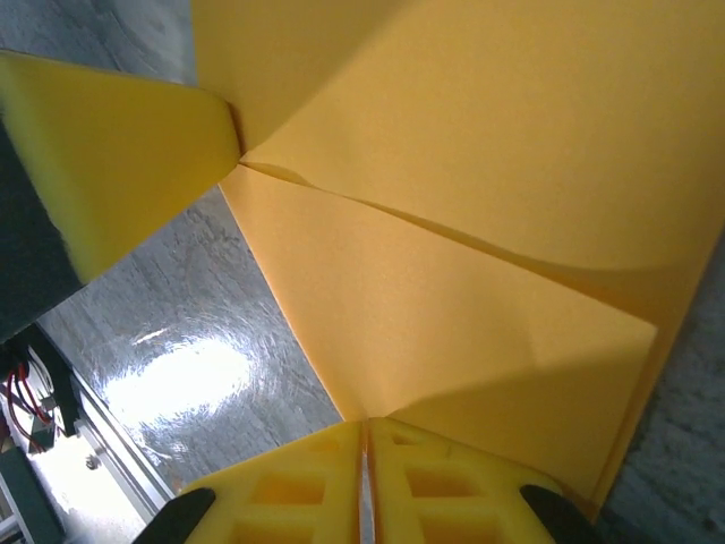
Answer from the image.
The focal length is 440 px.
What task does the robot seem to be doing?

It seems to be folding or handling a large sheet of paper or an envelope.

What is the depth value of point x=680, y=32?

about 4.3 centimeters

Estimate depth: the metal rail at x=122, y=450.

about 25.3 centimeters

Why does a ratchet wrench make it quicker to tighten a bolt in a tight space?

It turns the bolt in one direction and swings back freely, so you don't have to lift it off and reset it each time.

If I'm looking through this camera, how far away is point x=30, y=161?

about 6.4 centimeters

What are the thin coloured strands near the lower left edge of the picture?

Red and black electrical wires

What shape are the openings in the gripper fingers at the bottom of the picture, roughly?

Roughly four-sided

